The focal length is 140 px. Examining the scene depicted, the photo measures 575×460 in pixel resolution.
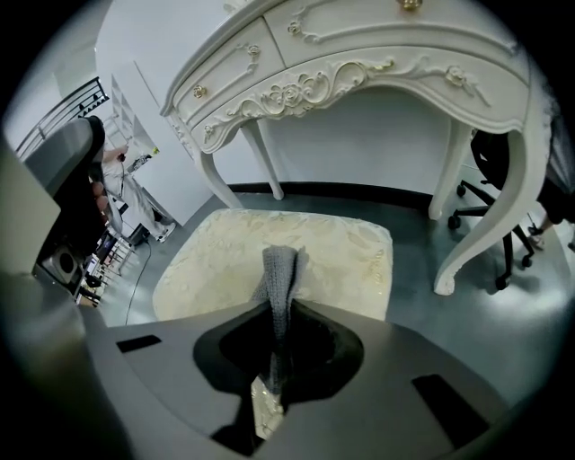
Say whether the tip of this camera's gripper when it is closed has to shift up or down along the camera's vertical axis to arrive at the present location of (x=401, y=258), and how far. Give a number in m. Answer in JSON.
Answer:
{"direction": "down", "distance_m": 0.063}

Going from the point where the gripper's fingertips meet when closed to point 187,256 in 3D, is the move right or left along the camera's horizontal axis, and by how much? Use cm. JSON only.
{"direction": "left", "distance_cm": 16.6}

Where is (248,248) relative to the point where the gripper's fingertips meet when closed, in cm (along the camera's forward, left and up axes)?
(6.3, 4.1, 3.1)

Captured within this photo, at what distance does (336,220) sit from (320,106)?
0.688 feet

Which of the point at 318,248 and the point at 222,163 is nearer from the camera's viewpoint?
the point at 318,248

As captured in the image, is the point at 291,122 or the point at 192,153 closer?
the point at 192,153

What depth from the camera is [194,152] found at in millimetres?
431

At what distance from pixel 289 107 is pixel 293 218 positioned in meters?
0.218

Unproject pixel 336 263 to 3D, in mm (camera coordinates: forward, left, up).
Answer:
(121, -47, -30)

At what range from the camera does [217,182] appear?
0.549m

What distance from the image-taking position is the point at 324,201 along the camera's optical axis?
0.837 meters

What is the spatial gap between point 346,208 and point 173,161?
66.23 inches

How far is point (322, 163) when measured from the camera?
2.303 feet

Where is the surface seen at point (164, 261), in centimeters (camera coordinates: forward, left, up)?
(107.4, 121.2, -30.6)

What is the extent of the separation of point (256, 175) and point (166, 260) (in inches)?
47.28

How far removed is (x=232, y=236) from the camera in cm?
19.6

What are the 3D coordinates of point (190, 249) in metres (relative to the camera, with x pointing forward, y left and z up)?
(0.216, 0.175, -0.033)

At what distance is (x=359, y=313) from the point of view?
9.1 centimetres

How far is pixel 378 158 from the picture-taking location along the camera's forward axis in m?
0.524

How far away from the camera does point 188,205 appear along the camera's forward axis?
52.37 inches

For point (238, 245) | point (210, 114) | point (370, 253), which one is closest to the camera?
point (370, 253)

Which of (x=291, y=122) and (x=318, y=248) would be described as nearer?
(x=318, y=248)

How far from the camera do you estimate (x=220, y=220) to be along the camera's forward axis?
9.37 inches

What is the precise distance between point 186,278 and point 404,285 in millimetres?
673

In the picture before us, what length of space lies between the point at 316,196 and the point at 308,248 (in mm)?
812

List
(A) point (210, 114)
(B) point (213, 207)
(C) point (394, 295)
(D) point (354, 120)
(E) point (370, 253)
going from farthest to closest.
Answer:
(B) point (213, 207), (D) point (354, 120), (C) point (394, 295), (A) point (210, 114), (E) point (370, 253)

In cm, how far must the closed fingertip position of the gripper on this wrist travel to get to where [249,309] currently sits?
2.9
